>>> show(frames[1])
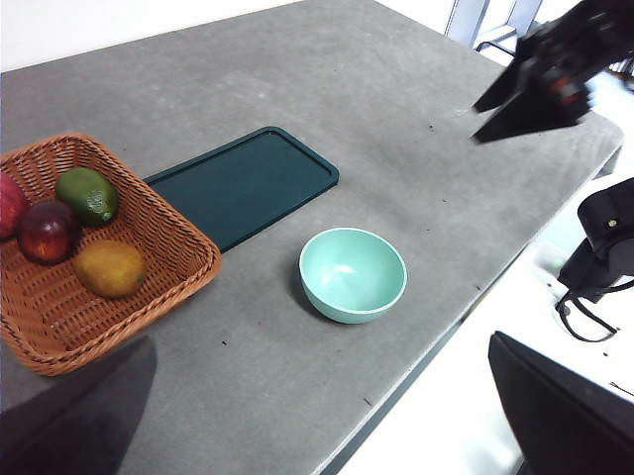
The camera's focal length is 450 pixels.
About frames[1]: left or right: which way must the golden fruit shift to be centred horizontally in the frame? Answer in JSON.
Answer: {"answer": "right"}
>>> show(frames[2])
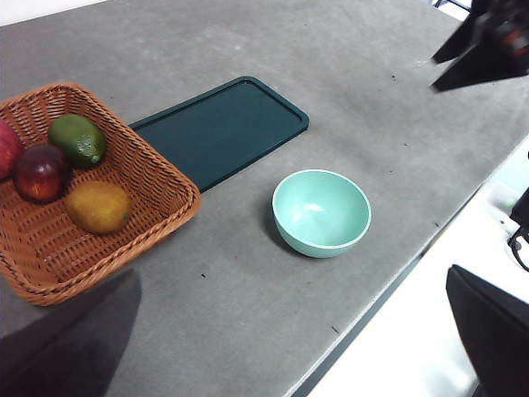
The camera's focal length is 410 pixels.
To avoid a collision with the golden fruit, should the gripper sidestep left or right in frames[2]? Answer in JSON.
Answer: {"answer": "right"}
